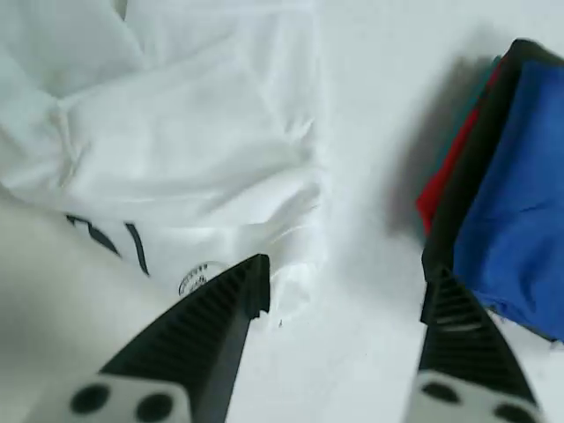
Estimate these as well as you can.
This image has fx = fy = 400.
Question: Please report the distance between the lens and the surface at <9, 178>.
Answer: roughly 22.6 centimeters

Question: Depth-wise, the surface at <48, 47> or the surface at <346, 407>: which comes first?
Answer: the surface at <48, 47>

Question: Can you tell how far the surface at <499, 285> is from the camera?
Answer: roughly 20.2 centimeters

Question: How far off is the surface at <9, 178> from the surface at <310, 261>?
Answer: roughly 18.4 centimeters

